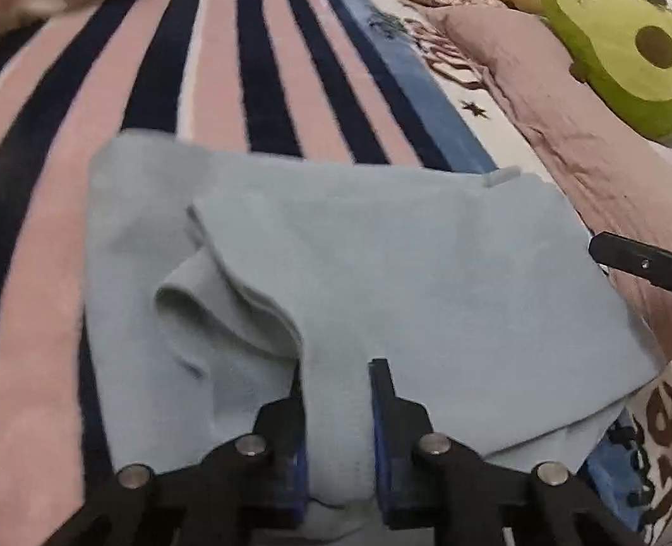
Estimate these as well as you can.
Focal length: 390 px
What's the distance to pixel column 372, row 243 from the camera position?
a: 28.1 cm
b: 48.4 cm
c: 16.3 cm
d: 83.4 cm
c
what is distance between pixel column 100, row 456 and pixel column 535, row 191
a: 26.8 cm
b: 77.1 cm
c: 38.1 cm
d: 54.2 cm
a
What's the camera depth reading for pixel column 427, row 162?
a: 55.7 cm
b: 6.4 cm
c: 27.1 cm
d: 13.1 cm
c
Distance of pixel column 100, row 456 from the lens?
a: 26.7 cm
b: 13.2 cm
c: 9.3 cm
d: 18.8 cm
c
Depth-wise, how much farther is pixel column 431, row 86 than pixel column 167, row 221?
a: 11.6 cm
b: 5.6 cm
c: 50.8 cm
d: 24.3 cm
d
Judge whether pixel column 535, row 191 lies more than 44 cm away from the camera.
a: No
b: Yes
a
